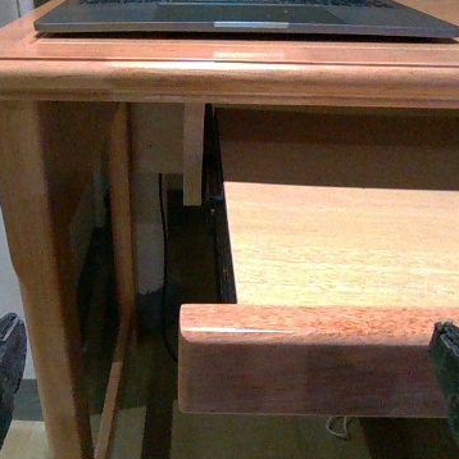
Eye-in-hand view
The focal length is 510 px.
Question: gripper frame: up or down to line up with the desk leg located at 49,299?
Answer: down

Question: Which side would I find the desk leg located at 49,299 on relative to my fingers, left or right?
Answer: left

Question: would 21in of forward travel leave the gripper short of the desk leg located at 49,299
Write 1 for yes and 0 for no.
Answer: 0

